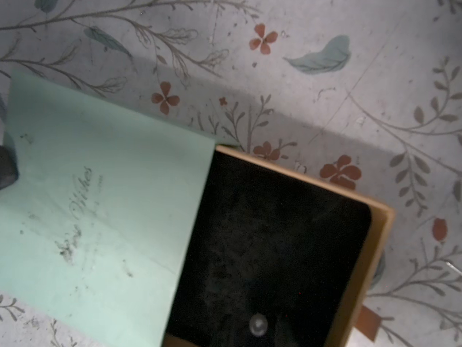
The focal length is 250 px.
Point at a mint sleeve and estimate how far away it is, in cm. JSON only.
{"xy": [96, 217], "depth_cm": 9.8}
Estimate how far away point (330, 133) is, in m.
0.113
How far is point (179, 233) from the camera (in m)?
0.092
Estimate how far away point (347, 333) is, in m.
0.088
